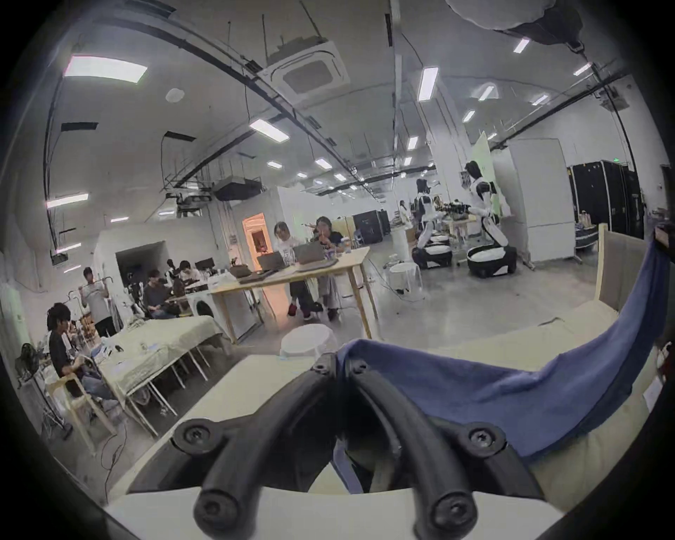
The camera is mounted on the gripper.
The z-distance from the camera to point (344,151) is 317.6 in.
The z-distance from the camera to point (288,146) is 262.8 in.
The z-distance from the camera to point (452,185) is 175.8 in.
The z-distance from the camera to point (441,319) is 68.1 in.
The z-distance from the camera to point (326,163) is 257.8 in.
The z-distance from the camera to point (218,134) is 172.6 in.
